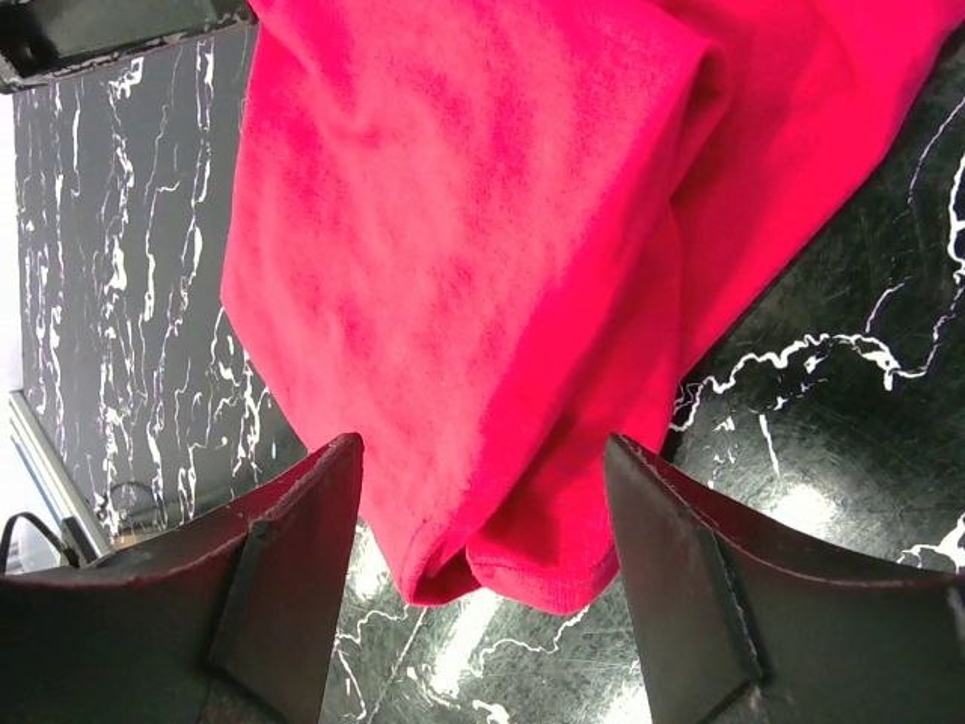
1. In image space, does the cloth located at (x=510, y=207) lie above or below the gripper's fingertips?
In the image, the cloth located at (x=510, y=207) is above the gripper's fingertips.
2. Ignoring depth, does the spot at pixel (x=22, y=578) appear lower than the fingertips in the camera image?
Yes.
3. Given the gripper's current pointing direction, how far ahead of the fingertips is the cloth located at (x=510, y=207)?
The forward distance from the fingertips along the tool axis to the cloth located at (x=510, y=207) is 55 millimetres.
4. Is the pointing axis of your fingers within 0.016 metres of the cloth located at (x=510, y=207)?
no
